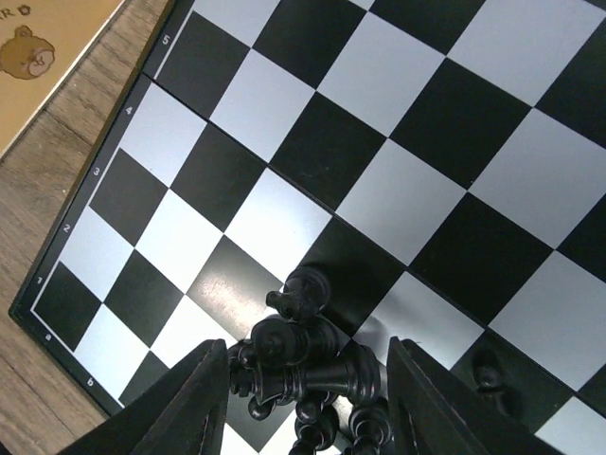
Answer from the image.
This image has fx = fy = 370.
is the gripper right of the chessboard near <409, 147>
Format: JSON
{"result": false}
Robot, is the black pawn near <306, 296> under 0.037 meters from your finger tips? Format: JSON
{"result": true}
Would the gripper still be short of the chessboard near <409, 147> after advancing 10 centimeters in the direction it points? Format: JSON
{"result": false}
